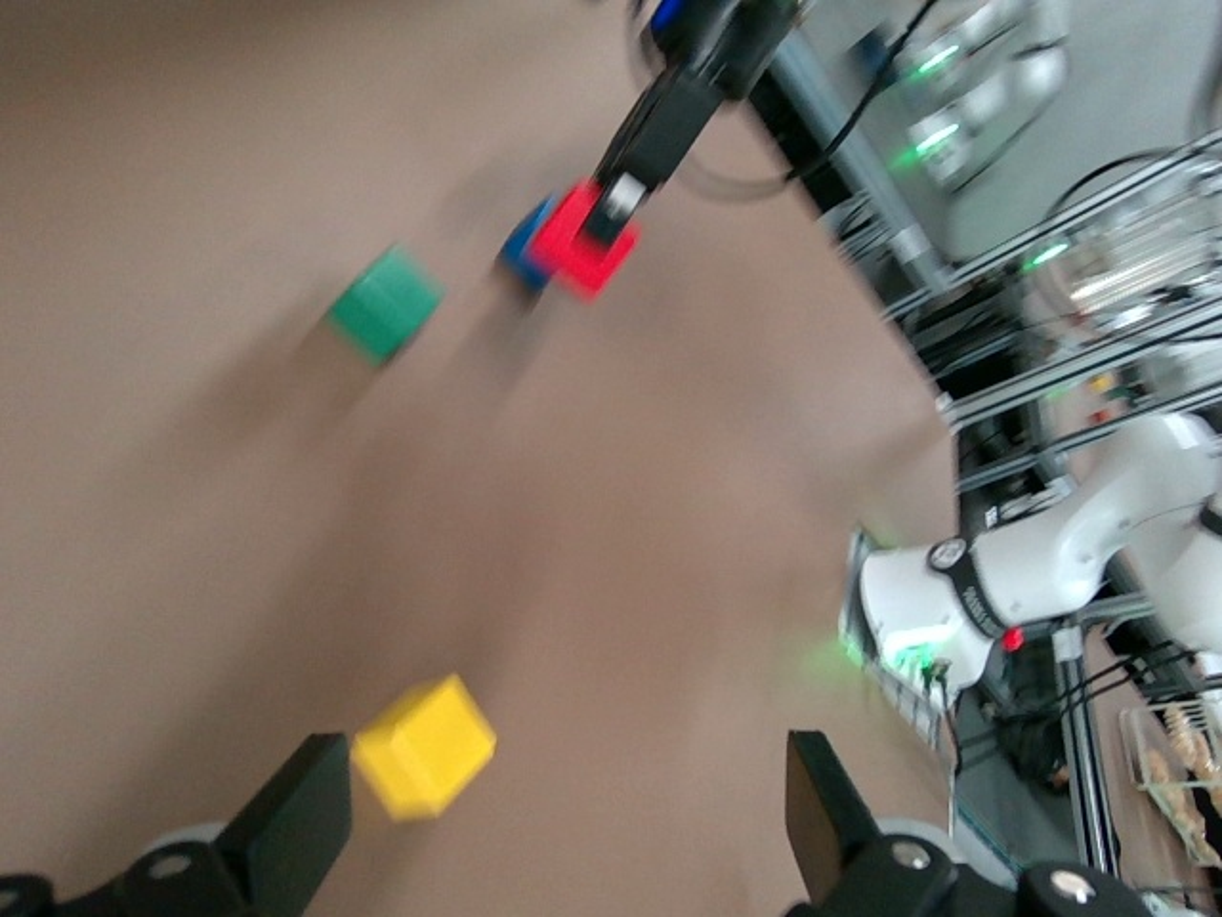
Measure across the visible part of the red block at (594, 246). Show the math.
Real size ≈ 5.7 cm
Endpoints: (551, 212), (618, 266)
Size in the image = √((618 - 551)² + (266 - 212)²) = 86 px
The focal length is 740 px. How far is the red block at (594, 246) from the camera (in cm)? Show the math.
Distance = focal length × real size / size in the image = 740 × 5.7 / 86 = 49.0 cm
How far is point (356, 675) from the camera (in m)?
0.447
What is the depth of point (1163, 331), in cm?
132.8
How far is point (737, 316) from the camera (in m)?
1.010
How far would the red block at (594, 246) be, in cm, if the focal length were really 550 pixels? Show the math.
Distance = focal length × real size / size in the image = 550 × 5.7 / 86 = 36.5 cm
